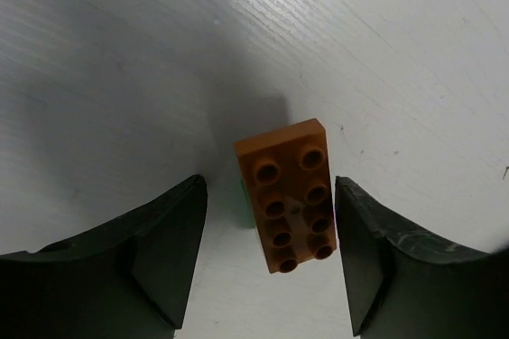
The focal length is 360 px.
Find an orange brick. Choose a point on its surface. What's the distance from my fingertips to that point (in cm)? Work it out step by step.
Where the fingertips would meet: pixel (269, 183), depth ≈ 14.9 cm
Orange brick: pixel (283, 162), depth ≈ 12.3 cm
Ahead = object depth − fingertip depth = 12.3 − 14.9 = -2.6 cm
Right of the fingertips ≈ 0.6 cm
Down from the fingertips ≈ -1.0 cm
Total distance = √(ahead² + right² + down²) = √((-2.6)² + 0.6² + (-1.0)²) = 2.8 cm
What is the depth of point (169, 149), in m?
0.14
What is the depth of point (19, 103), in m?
0.11
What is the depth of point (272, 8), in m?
0.12
